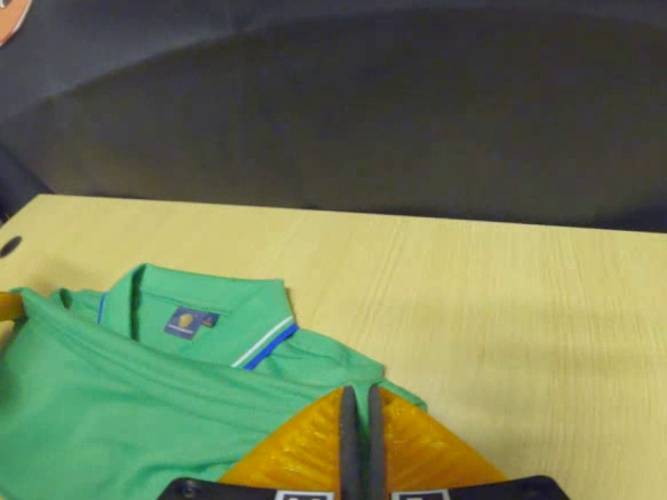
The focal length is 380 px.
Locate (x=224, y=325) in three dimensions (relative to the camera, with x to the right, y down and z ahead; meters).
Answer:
(-0.073, 0.058, 0.234)

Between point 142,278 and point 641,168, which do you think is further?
point 142,278

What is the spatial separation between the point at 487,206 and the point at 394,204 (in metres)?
0.078

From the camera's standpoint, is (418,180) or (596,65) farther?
(418,180)

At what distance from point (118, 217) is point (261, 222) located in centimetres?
21.1

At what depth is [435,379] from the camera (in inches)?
7.24

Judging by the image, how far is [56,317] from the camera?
0.782ft

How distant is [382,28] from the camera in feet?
0.616

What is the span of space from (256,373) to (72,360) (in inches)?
6.25

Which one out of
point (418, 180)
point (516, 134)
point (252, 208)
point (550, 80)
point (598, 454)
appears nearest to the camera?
point (598, 454)

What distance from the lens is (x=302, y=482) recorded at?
0.079 meters

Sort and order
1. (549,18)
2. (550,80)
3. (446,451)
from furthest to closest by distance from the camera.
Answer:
1. (550,80)
2. (549,18)
3. (446,451)

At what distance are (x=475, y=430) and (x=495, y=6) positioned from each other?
0.266 metres

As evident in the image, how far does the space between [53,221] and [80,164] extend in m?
0.119

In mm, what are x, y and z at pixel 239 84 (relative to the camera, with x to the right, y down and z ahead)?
(-76, -145, 253)

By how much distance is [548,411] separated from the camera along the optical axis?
0.491 ft

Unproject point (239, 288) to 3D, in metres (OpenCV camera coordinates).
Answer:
(-0.069, 0.033, 0.261)

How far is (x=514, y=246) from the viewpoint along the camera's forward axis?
25.3 cm

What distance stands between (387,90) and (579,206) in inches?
7.11

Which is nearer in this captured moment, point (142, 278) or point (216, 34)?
point (216, 34)

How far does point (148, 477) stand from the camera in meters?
0.144

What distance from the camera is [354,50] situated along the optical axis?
207 millimetres

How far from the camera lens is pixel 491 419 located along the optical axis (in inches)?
6.15
